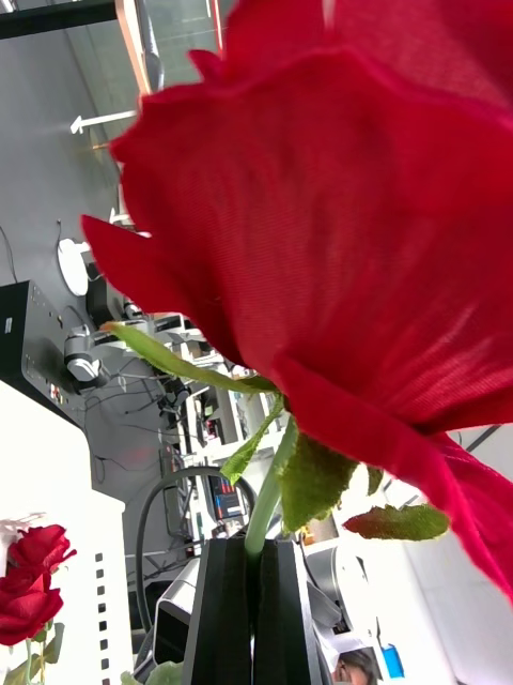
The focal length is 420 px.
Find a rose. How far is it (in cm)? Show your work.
Pixel: (48, 548)
Endpoints: (30, 529), (51, 571)
Size in the image = sqrt((51 - 30)^2 + (571 - 529)^2) = 47 px
True size: about 6.4 cm
Depth = focal length * true size / size in the image = 420 * 6.4 / 47 = 57.2 cm
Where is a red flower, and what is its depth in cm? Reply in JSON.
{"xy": [26, 603], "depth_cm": 49.2}
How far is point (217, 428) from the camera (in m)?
5.967
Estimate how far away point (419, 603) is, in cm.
494.7
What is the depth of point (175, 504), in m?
4.862
